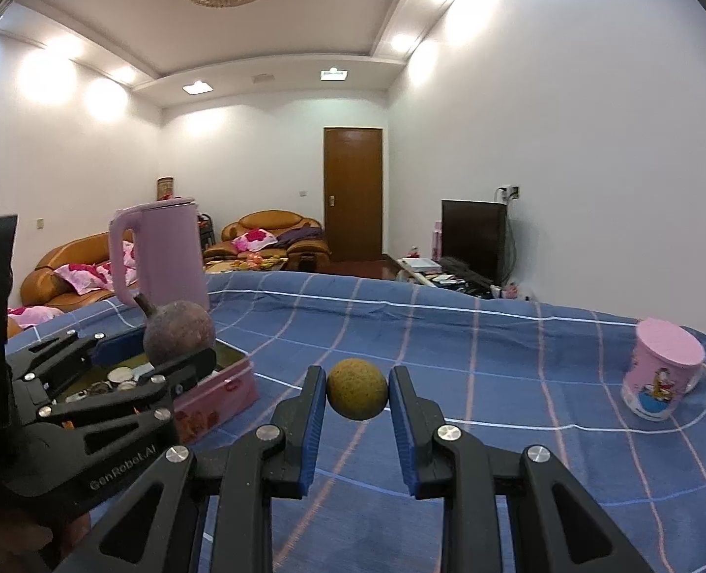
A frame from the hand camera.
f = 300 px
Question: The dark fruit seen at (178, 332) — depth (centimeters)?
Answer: 15.1 centimeters or so.

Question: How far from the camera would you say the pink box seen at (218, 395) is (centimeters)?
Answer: The pink box seen at (218, 395) sits about 23.4 centimeters away.

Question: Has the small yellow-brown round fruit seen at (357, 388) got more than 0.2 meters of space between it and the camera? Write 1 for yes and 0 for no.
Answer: 0

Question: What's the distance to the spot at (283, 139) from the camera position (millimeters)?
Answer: Close to 3972 millimeters.

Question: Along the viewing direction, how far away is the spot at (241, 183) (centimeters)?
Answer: That's 402.2 centimeters.

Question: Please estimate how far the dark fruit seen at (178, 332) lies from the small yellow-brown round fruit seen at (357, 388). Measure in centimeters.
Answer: My estimate is 11.0 centimeters.

